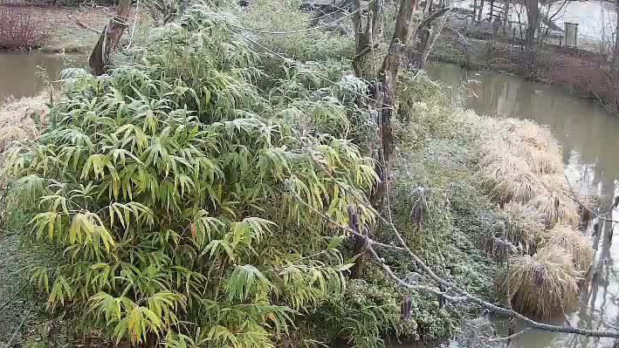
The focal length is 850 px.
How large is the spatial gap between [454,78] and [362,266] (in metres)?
9.98

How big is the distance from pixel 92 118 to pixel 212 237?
1135 millimetres

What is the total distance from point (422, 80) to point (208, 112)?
2937mm

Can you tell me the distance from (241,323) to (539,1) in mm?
12990

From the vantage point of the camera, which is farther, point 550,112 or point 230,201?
point 550,112

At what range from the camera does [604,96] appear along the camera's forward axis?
48.6 ft

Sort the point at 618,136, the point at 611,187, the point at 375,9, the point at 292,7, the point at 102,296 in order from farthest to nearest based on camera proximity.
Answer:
the point at 618,136 → the point at 611,187 → the point at 292,7 → the point at 375,9 → the point at 102,296

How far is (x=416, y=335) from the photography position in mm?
6934

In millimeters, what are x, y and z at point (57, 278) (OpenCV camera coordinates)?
(-1644, 683, 5453)

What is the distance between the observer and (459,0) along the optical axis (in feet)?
56.6

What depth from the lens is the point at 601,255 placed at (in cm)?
896

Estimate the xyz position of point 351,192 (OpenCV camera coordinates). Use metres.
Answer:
(0.30, 0.13, 6.19)

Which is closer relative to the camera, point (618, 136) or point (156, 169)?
point (156, 169)

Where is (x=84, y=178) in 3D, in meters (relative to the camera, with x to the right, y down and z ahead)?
(-1.50, 0.03, 5.59)

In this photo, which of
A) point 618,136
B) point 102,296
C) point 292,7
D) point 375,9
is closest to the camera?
point 102,296

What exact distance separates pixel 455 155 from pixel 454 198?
0.64 metres

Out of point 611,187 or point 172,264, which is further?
point 611,187

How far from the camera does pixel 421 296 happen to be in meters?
7.28

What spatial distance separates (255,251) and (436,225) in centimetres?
276

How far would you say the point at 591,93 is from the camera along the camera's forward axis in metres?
15.2

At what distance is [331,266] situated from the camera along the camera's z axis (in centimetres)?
611

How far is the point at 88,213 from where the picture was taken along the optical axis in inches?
206

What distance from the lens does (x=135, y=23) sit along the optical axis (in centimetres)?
732
